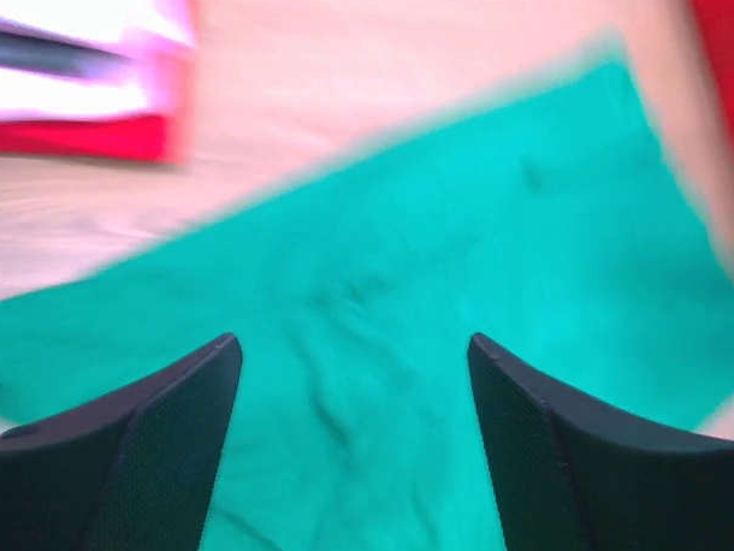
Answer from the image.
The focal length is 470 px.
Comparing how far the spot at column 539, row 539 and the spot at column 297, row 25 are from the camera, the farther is the spot at column 297, row 25.
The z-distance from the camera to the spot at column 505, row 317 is 0.39 meters.
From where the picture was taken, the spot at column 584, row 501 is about 0.07 meters away.
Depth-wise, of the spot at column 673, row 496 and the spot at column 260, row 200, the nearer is the spot at column 673, row 496.
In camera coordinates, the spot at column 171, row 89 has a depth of 0.32 meters.
